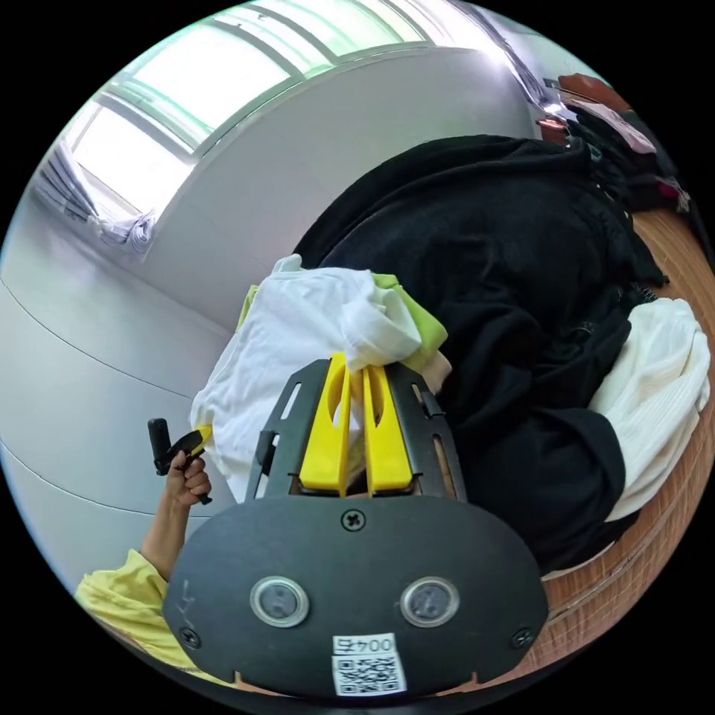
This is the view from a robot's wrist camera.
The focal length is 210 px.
depth to the surface at (499, 384) - 230mm.
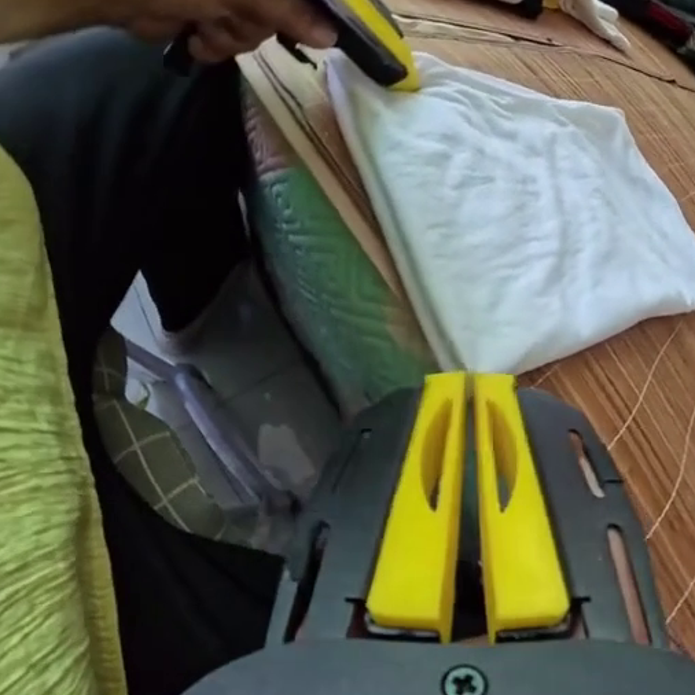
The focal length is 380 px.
depth to the surface at (341, 488) - 82mm.
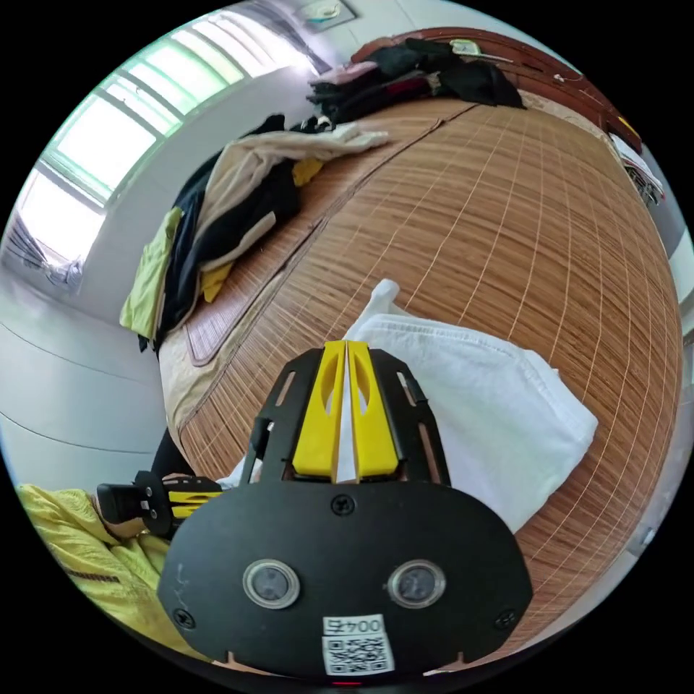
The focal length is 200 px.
depth to the surface at (246, 243) - 374mm.
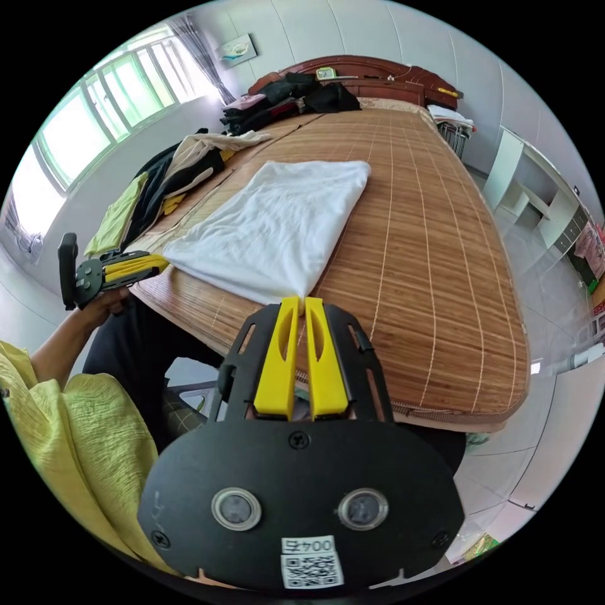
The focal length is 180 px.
depth to the surface at (293, 218) - 281mm.
